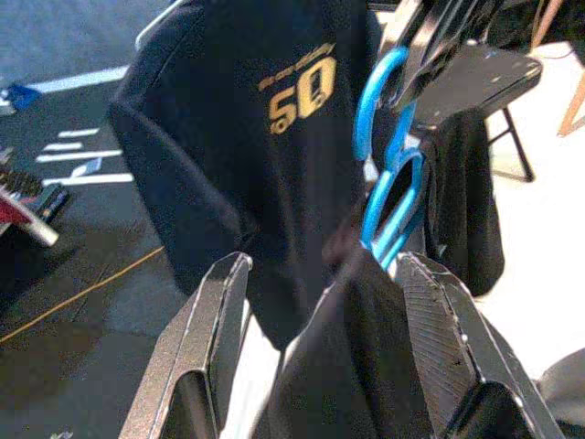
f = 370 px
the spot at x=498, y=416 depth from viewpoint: 65 mm.
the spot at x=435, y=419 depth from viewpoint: 80 mm.
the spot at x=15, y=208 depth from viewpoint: 1127 mm.
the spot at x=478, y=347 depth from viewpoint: 70 mm.
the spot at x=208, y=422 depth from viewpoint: 70 mm.
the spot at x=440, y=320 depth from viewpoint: 81 mm.
